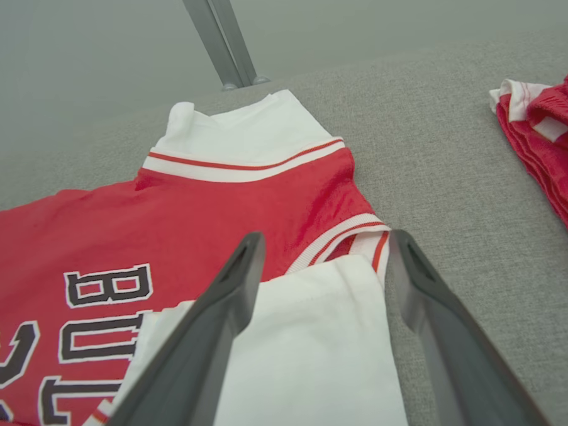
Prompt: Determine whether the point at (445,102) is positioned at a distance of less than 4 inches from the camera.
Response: No.

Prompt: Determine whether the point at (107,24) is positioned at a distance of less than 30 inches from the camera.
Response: Yes.

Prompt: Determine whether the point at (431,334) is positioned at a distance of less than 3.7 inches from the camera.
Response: Yes.

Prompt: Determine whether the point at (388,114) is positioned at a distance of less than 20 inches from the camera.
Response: Yes.

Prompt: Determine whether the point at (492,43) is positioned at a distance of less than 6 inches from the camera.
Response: No.

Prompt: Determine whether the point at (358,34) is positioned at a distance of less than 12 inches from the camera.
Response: No.

